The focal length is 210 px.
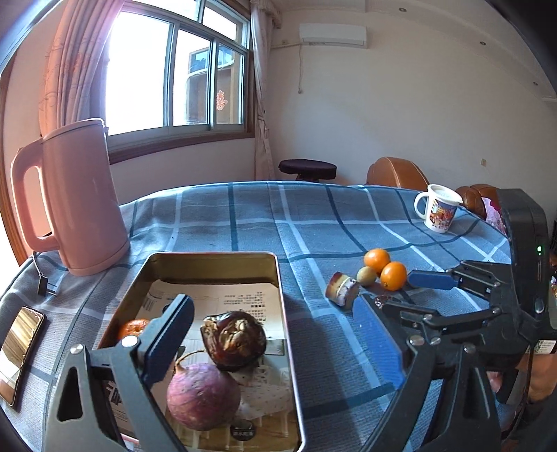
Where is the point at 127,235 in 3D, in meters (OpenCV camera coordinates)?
(-0.281, -0.005, 0.346)

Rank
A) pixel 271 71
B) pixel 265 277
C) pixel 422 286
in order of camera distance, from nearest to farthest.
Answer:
pixel 422 286 < pixel 265 277 < pixel 271 71

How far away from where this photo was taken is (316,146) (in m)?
2.332

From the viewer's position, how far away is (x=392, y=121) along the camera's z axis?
187.4 cm

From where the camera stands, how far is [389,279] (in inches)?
9.19

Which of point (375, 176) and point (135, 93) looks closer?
point (135, 93)

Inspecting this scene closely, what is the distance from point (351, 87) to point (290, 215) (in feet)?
7.807

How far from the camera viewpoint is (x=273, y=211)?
1.319ft

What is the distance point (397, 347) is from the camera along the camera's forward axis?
6.6 cm

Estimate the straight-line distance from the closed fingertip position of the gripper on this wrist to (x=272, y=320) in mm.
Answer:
88

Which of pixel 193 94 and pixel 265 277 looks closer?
pixel 265 277

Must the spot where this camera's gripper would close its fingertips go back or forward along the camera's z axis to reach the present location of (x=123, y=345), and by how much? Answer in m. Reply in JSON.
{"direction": "back", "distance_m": 0.068}

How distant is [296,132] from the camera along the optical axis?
232.5cm

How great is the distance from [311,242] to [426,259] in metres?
0.209

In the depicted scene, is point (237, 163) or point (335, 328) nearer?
point (335, 328)

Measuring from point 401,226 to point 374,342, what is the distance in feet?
1.376

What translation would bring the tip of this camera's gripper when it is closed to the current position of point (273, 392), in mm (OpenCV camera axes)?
(1, 87, 5)

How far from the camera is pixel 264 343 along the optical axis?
129 mm

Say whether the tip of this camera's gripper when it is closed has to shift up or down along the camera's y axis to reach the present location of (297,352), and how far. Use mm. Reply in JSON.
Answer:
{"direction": "down", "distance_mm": 69}

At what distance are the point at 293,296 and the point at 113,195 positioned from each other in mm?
319

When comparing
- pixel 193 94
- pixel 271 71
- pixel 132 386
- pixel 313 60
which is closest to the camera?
pixel 132 386

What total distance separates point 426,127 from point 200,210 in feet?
8.702

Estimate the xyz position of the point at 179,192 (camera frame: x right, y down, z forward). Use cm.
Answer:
(-18.7, -9.1, 39.4)

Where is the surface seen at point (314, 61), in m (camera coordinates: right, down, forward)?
(0.492, -2.075, 1.822)

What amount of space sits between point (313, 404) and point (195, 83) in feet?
6.333

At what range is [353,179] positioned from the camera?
2364 millimetres

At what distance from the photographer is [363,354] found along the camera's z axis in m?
0.163
